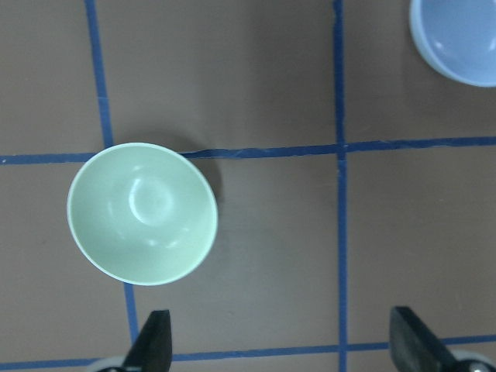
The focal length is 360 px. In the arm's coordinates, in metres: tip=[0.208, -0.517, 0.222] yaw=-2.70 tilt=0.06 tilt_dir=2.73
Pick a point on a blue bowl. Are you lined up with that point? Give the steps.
Blue bowl: at (453, 31)
Spot straight below the gripper: (254, 206)
Gap right in the image ≈ 0.200 m
Gap up in the image ≈ 0.174 m
Image right, in the arm's axes = (cos(yaw), sin(yaw)) = (cos(-2.70), sin(-2.70)) = (-0.904, -0.427)
Image up, in the arm's axes = (-sin(yaw), cos(yaw)) = (0.427, -0.904)
Move = gap right × image right + gap up × image up = 0.200 × (-0.904, -0.427) + 0.174 × (0.427, -0.904) = (-0.107, -0.243) m
Goal = tip + move = (0.208, -0.517) + (-0.107, -0.243) = (0.101, -0.760) m
Distance to move = √((-0.107)² + (-0.243)²) = 0.266 m
Lined up (within 0.02 m)? 0.266 ≥ 0.02, so no
